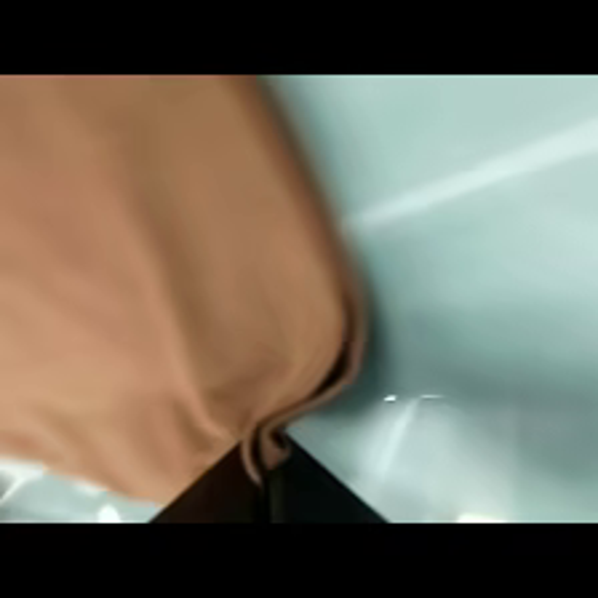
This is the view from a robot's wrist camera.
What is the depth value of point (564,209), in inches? Maybe 4.5 in.
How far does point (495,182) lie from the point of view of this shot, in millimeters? Depth: 118 mm.
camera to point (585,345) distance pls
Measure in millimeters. 128 mm from the camera.
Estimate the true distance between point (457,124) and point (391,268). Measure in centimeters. Roughly 3.9 cm in a straight line.
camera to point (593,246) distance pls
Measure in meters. The depth is 0.115 m.
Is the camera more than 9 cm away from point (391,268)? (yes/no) Yes.
